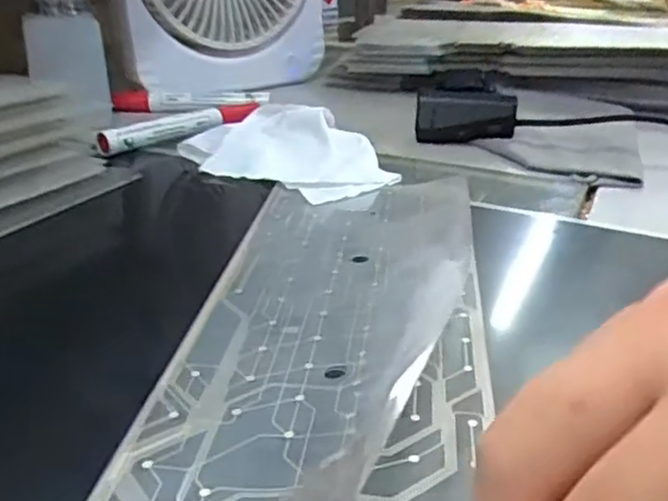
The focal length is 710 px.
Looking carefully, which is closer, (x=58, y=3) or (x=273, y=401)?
(x=273, y=401)

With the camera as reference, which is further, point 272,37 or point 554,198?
point 272,37

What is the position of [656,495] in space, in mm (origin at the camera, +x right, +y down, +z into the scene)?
(52, 40, 114)

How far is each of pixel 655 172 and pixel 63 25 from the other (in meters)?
0.420

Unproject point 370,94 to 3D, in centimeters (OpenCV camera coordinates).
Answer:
(3.3, -14.0, 63.5)

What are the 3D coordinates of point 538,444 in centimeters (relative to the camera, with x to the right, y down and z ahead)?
(3.8, 3.6, 13.1)

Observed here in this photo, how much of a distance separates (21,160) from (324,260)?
174 mm

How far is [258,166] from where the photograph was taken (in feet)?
1.369

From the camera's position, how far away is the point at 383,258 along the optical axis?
12.55 inches

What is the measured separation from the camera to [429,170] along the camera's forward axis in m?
0.447

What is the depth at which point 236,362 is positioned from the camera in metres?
0.247

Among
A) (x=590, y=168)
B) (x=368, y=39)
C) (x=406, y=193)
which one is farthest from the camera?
(x=368, y=39)

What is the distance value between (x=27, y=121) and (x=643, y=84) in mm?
466

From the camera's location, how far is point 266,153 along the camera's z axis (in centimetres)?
42.9

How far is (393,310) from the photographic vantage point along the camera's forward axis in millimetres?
281

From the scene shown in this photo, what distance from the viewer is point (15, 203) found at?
36.2 cm

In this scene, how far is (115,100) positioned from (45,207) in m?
0.215

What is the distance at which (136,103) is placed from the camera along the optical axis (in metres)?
0.578

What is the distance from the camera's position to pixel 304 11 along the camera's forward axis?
651 millimetres

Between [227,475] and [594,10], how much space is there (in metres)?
1.531

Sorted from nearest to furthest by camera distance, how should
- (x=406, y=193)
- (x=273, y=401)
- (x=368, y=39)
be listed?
(x=273, y=401) → (x=406, y=193) → (x=368, y=39)

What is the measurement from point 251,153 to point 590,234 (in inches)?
7.94
